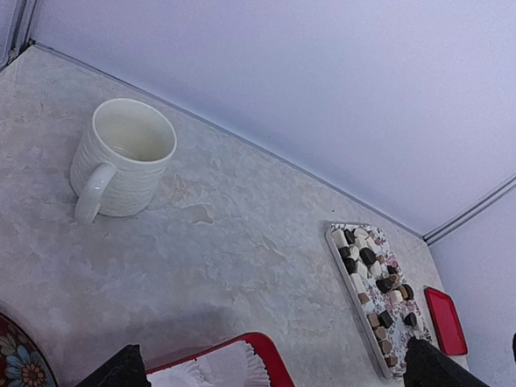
- the white mug near column 119, row 187 depth along approach from fingertips: 7.3 inches
- the white mug near column 119, row 187 sideways distance from gripper: left: 5.6 inches
